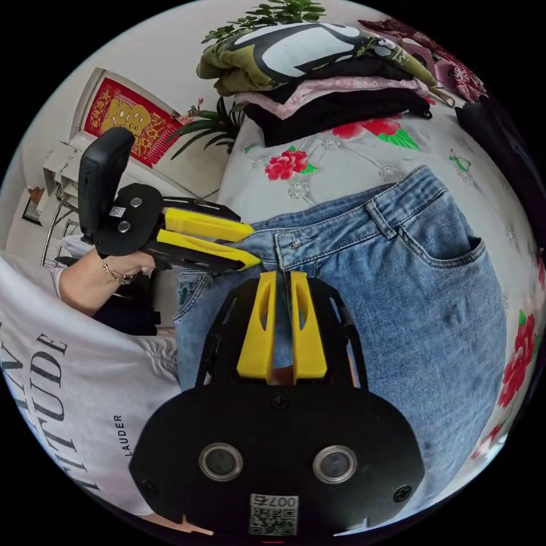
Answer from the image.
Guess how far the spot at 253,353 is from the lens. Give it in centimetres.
It's 6.7 cm away.
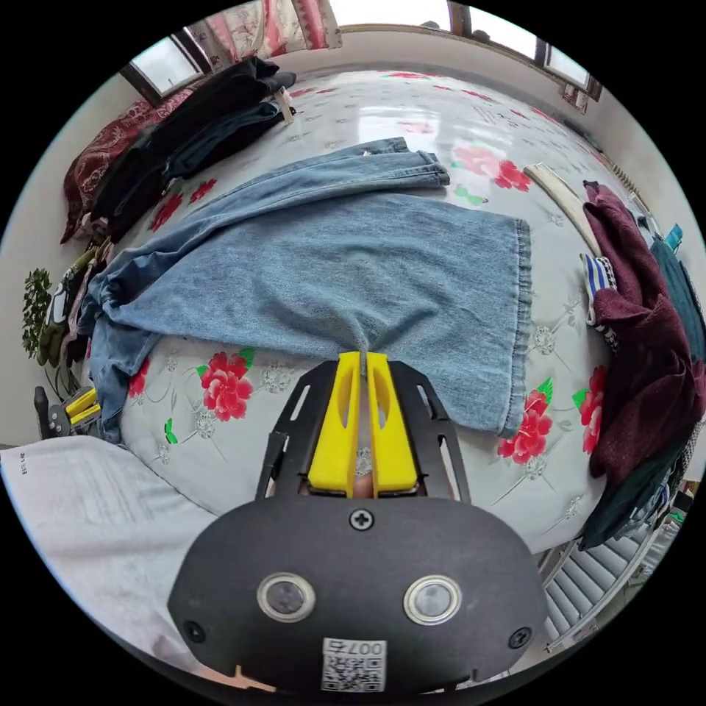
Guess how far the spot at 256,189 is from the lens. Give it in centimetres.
It's 23.3 cm away.
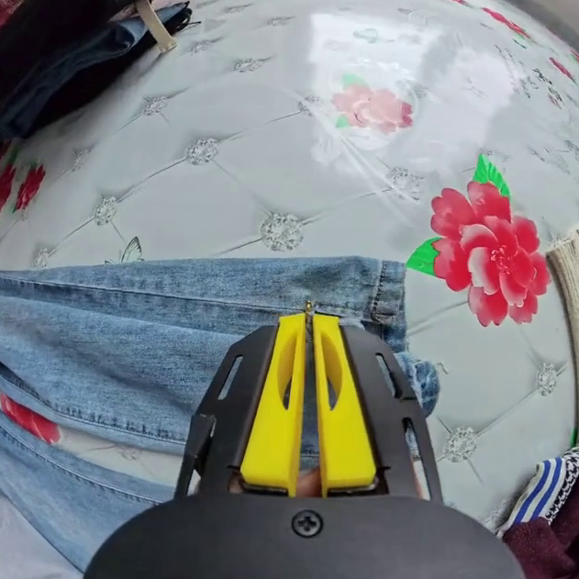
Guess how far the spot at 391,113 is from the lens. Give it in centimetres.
It's 22.2 cm away.
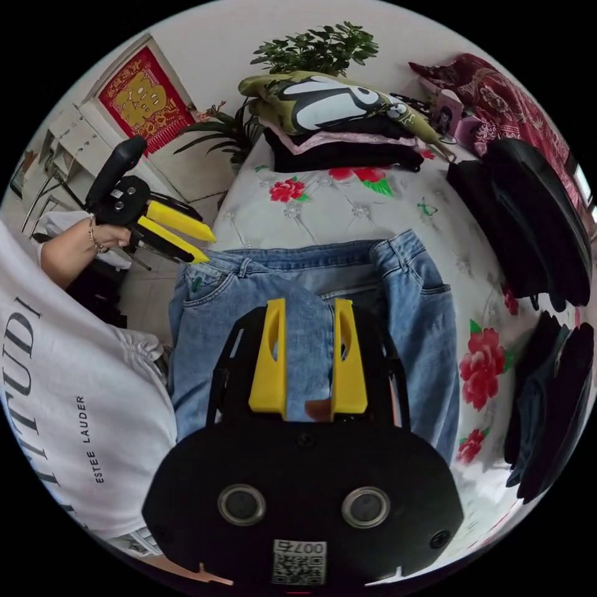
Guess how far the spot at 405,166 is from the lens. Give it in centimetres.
It's 30.8 cm away.
